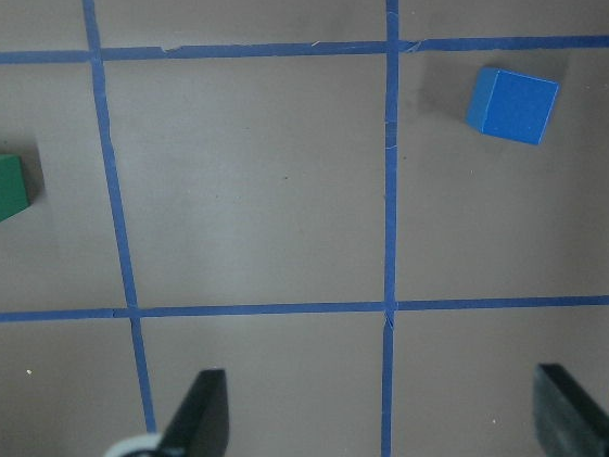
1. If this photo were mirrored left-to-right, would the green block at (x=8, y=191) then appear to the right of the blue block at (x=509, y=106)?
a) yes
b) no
a)
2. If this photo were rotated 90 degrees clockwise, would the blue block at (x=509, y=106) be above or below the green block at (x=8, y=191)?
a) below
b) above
a)
